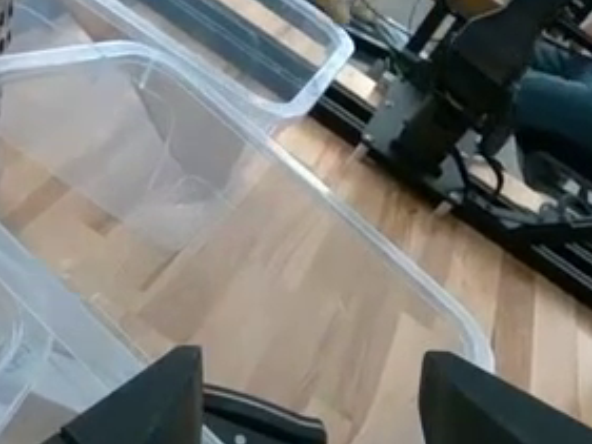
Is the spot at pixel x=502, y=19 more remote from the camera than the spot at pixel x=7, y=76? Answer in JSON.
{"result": true}

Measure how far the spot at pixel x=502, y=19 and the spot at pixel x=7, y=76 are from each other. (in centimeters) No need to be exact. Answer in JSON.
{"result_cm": 50}

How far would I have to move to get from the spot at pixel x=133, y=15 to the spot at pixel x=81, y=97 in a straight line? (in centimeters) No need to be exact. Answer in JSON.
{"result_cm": 6}

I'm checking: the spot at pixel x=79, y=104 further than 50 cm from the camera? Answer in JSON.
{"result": false}

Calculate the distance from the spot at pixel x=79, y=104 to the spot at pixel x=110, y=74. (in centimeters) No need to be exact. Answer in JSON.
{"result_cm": 3}

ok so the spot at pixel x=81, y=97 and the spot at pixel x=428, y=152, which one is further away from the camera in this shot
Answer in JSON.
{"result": "spot at pixel x=428, y=152"}

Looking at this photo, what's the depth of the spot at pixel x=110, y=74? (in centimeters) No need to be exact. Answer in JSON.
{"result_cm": 37}

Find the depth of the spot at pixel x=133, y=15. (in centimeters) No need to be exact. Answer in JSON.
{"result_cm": 40}

